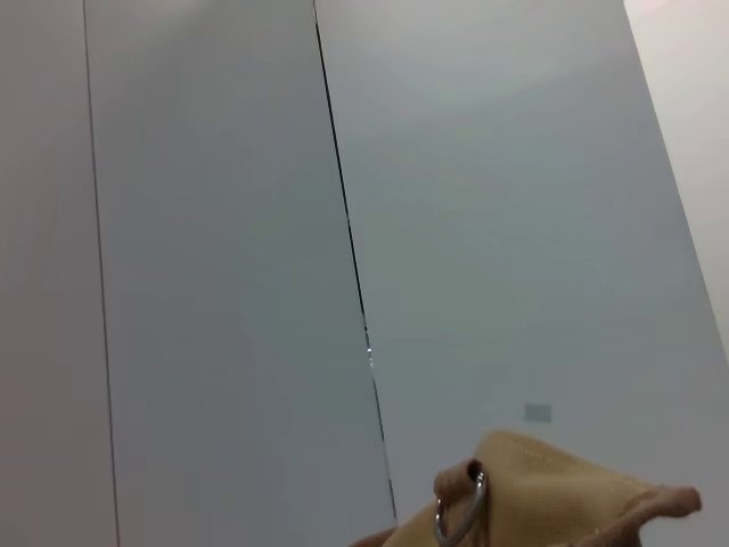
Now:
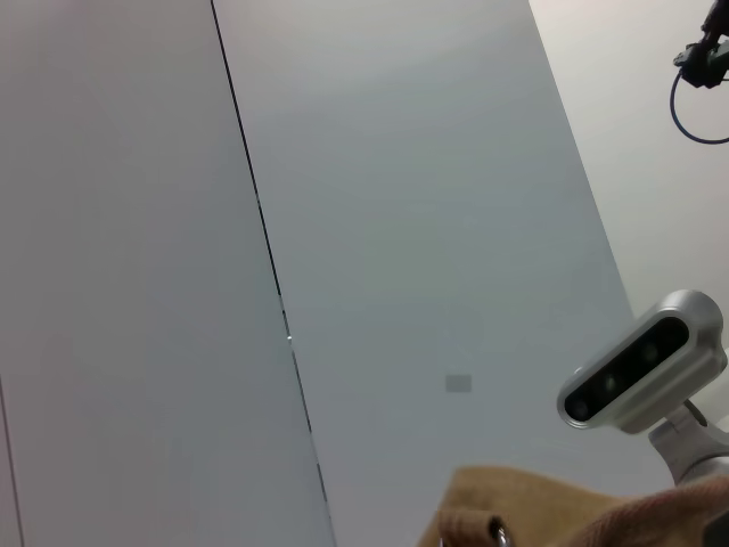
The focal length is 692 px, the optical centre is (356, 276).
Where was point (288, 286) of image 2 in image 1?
[371, 304]
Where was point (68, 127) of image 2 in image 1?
[181, 142]
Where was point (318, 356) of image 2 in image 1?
[396, 375]
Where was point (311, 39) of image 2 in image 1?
[410, 65]
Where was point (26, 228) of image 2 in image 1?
[138, 234]
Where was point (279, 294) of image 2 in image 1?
[362, 312]
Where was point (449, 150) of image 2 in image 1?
[541, 180]
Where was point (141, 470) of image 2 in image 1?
[225, 470]
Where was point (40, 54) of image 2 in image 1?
[160, 73]
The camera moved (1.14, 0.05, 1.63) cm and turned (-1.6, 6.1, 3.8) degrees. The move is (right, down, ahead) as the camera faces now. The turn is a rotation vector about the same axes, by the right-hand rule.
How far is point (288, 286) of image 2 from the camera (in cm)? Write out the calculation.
In image 1: (371, 304)
Lens distortion: small
Corrected for the turn = (371, 304) rotated by (1.6, -6.1, -3.8) degrees = (298, 286)
Shift in x = 298 − 288 = 10 px
Pixels from centre = 298 − 356 = -58 px
Depth = (focal length × move right − pixels from centre × move ahead) / shift = (692 × 1.14 − (-58) × 1.63) / 10 = (788.88 − (-94.54)) / 10 = 883.42 / 10 = 88.3 cm
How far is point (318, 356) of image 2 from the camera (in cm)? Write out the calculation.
In image 1: (396, 375)
Lens distortion: small
Corrected for the turn = (396, 375) rotated by (1.6, -6.1, -3.8) degrees = (328, 355)
Shift in x = 328 − 318 = 10 px
Pixels from centre = 328 − 356 = -28 px
Depth = (focal length × move right − pixels from centre × move ahead) / shift = (692 × 1.14 − (-28) × 1.63) / 10 = (788.88 − (-45.64)) / 10 = 834.52 / 10 = 83.5 cm
